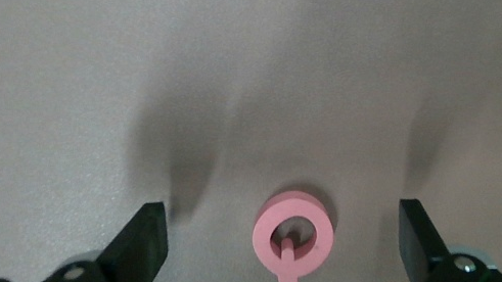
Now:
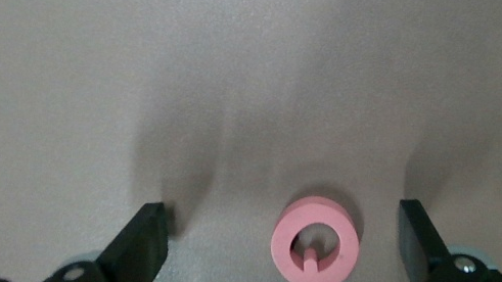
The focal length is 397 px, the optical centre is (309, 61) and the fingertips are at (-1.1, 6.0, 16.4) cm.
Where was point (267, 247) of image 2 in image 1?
[250, 238]
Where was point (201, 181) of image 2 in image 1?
[195, 178]
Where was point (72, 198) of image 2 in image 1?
[69, 197]
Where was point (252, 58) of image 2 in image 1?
[246, 49]
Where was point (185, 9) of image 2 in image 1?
[183, 1]
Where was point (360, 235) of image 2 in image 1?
[335, 226]
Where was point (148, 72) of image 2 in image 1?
[146, 63]
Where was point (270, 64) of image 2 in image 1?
[263, 55]
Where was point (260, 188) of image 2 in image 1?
[245, 182]
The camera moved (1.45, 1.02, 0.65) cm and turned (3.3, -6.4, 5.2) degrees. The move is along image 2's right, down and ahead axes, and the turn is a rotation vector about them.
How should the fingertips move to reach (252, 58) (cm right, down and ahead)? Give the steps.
Match in image 1: (246, 49)
Lens distortion: small
Without the rotation = (246, 49) rotated by (-3.3, 6.4, -5.2) degrees = (291, 76)
Shift in x = 291 - 252 = 39 px
Pixels from centre = 291 - 309 = -18 px
Depth = (focal length * move right - pixels from centre * move ahead) / shift = (397 * 1.45 - (-18) * 0.65) / 39 = (575.65 - (-11.7)) / 39 = 587.35 / 39 = 15.1 cm
Right of the camera = (x - centre x) * depth / focal length = (252 - 309) * 15.1 / 397 = -2.2 cm
Down from the camera = (y - centre y) * depth / focal length = (58 - 61) * 15.1 / 397 = -0.1 cm
From the fingertips = (right, down, depth) - fingertips = (-2.2, -0.1, 15.1) - (-1.1, 6.0, 16.4) = (-1.1, -6.1, -1.3) cm
Between the fingers? no
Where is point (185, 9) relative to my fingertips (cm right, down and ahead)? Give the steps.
Match in image 1: (183, 1)
Lens distortion: small
Without the rotation = (183, 1) rotated by (-3.3, 6.4, -5.2) degrees = (227, 35)
Shift in x = 227 - 185 = 42 px
Pixels from centre = 227 - 309 = -82 px
Depth = (focal length * move right - pixels from centre * move ahead) / shift = (397 * 1.45 - (-82) * 0.65) / 42 = (575.65 - (-53.3)) / 42 = 628.95 / 42 = 15.0 cm
Right of the camera = (x - centre x) * depth / focal length = (185 - 309) * 15.0 / 397 = -4.7 cm
Down from the camera = (y - centre y) * depth / focal length = (9 - 61) * 15.0 / 397 = -2.0 cm
From the fingertips = (right, down, depth) - fingertips = (-4.7, -2.0, 15.0) - (-1.1, 6.0, 16.4) = (-3.6, -8.0, -1.4) cm
Between the fingers? no
